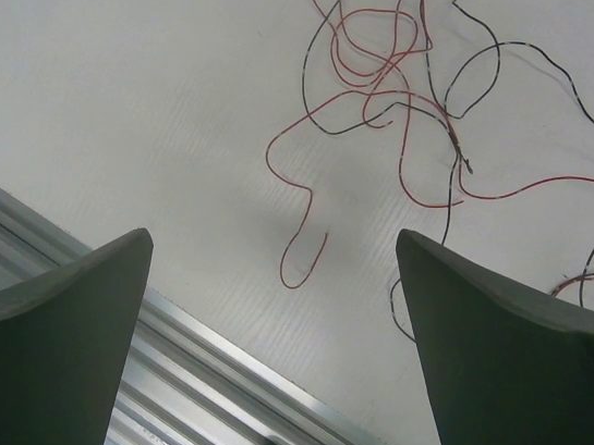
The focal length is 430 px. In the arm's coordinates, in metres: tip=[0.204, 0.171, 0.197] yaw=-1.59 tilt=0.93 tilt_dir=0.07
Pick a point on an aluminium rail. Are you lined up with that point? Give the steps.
Aluminium rail: pixel (196, 365)
Where the gripper would land if lowered straight down: (306, 220)
Offset right in the image ≈ -0.091 m
Offset up in the image ≈ -0.120 m
Image right, in the arm's axes = (cos(yaw), sin(yaw)) = (cos(-1.59), sin(-1.59)) = (-0.019, -1.000)
Image up, in the arm's axes = (-sin(yaw), cos(yaw)) = (1.000, -0.019)
Move = offset right × image right + offset up × image up = -0.091 × (-0.019, -1.000) + (-0.120) × (1.000, -0.019) = (-0.118, 0.093) m
Goal = tip + move = (0.204, 0.171) + (-0.118, 0.093) = (0.086, 0.264) m
Distance to move = √((-0.118)² + 0.093²) = 0.150 m
Lined up (within 0.02 m)? 0.150 ≥ 0.02, so no
